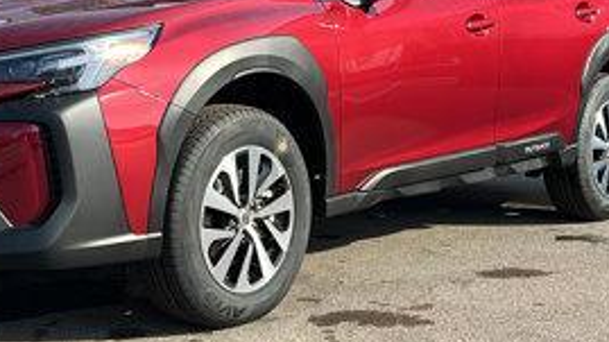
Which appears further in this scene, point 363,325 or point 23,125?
point 363,325

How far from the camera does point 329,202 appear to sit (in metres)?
4.93

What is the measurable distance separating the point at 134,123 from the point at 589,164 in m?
3.33

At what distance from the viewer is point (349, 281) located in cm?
530

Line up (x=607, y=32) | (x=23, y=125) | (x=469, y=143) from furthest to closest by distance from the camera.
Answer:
(x=607, y=32), (x=469, y=143), (x=23, y=125)

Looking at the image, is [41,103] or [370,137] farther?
[370,137]

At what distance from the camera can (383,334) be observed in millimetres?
4523

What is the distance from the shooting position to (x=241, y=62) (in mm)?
4413

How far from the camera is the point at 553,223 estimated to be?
6852 millimetres

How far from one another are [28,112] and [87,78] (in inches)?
8.9

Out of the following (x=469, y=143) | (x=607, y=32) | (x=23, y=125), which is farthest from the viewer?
(x=607, y=32)

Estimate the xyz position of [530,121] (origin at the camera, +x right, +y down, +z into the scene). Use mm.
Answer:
(1121, -251, 6117)

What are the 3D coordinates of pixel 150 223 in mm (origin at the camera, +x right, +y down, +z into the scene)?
(-527, 178, 4139)

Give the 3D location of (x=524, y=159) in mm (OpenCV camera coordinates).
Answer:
(1083, -59, 6102)

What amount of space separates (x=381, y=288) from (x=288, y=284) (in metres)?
0.64

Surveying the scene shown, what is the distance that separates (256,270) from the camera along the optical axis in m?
4.59

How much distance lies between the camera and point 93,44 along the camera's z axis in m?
4.02

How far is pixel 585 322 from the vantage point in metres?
4.74

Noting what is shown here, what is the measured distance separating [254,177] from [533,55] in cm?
210

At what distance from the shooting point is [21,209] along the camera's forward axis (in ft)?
12.8

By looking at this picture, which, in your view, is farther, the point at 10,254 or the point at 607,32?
the point at 607,32

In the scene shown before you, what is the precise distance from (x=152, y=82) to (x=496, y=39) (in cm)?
219

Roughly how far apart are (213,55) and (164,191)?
529mm
